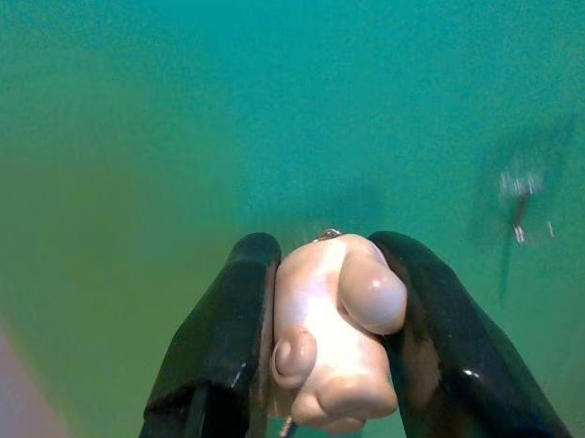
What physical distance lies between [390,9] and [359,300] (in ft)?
0.278

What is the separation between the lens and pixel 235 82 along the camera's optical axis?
0.105 m

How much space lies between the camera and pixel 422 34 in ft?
0.371

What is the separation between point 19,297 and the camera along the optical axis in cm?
11.6

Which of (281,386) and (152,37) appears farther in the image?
(152,37)

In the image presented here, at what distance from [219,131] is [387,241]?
56 millimetres

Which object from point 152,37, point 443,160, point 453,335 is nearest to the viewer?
point 453,335

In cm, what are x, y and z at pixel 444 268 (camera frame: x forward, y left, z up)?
(7.5, -3.0, -1.0)

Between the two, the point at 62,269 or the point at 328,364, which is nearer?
the point at 328,364

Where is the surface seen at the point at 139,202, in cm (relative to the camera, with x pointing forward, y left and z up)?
(11.2, 4.4, 0.5)

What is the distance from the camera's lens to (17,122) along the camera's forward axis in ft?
0.316

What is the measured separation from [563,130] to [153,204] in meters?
0.150

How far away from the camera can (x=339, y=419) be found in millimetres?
69

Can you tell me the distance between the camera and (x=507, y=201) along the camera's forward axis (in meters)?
0.149

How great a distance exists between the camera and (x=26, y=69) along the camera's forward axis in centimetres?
9.2

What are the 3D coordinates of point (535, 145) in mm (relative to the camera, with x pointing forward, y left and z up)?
(144, -92, 28)

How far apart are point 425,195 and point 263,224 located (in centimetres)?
6.0

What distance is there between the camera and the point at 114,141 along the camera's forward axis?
10.4 centimetres

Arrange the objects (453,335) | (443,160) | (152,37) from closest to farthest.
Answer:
(453,335), (152,37), (443,160)

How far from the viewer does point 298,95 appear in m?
0.111

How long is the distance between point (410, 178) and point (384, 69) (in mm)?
39

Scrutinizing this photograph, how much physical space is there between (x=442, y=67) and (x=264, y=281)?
0.092 meters

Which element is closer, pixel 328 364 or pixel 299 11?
pixel 328 364
